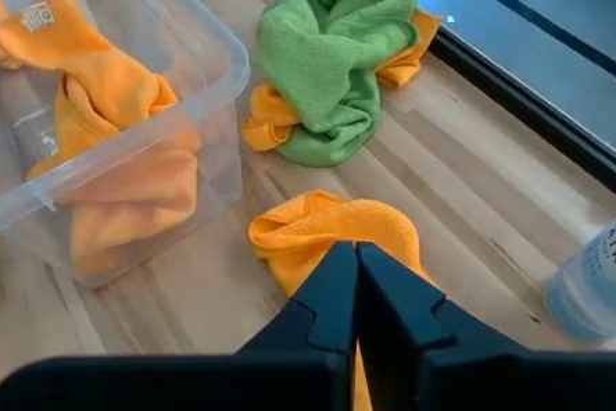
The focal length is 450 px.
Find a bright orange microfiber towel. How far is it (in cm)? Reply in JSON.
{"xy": [318, 218], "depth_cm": 35.8}
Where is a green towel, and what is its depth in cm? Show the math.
Location: (337, 28)
Endpoints: (259, 30), (378, 85)
Span in pixels = √((378 − 259)² + (85 − 30)²) = 131 px
Actual span ≈ 12.3 cm
Depth = focal length × actual span / span in pixels = 450 × 12.3 / 131 = 42.3 cm
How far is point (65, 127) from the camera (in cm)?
33.1
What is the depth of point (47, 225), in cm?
26.2
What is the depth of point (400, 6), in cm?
44.9
